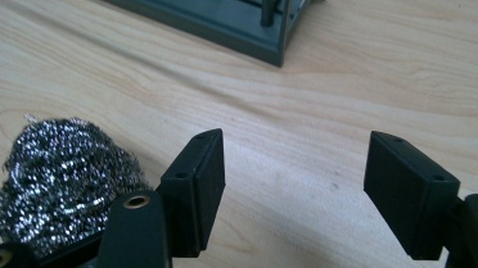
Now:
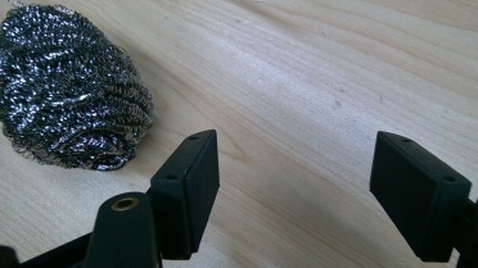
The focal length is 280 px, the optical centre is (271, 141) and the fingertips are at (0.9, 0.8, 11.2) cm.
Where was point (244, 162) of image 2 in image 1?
[252, 254]
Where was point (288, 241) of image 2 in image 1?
out of view
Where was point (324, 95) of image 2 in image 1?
[321, 179]
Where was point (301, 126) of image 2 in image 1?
[304, 211]
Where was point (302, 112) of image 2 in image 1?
[303, 197]
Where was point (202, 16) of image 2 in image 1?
[200, 117]
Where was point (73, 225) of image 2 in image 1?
out of view
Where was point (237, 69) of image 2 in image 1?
[236, 162]
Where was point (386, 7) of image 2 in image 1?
[360, 99]
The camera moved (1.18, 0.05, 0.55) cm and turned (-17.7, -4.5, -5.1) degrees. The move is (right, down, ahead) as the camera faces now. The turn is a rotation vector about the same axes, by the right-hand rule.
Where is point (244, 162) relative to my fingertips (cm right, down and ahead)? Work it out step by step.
In image 1: (252, 254)
Lens distortion: small
Corrected for the turn = (252, 254) rotated by (17.7, 4.5, 5.1) degrees = (269, 161)
Shift in x = 269 - 244 = 25 px
Pixels from centre = 269 - 271 = -2 px
Depth = (focal length * move right - pixels from centre * move ahead) / shift = (280 * 1.18 - (-2) * 0.55) / 25 = (330.4 - (-1.1)) / 25 = 331.5 / 25 = 13.3 cm
Right of the camera = (x - centre x) * depth / focal length = (244 - 271) * 13.3 / 280 = -1.3 cm
Down from the camera = (y - centre y) * depth / focal length = (162 - 141) * 13.3 / 280 = 1.0 cm
Offset = (right, down, depth) - fingertips = (-1.3, 1.0, 13.3) - (0.9, 0.8, 11.2) = (-2.2, 0.2, 2.1) cm
Between the fingers? no
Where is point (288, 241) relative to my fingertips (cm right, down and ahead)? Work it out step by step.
In image 1: out of view, so can't triangulate
Estimated depth ~ 12.4 cm
Right of the camera = (x - centre x) * depth / focal length = (288 - 271) * 12.4 / 280 = 0.8 cm
Down from the camera = (y - centre y) * depth / focal length = (241 - 141) * 12.4 / 280 = 4.4 cm
Offset = (right, down, depth) - fingertips = (0.8, 4.4, 12.4) - (0.9, 0.8, 11.2) = (-0.1, 3.6, 1.2) cm
Between the fingers? no
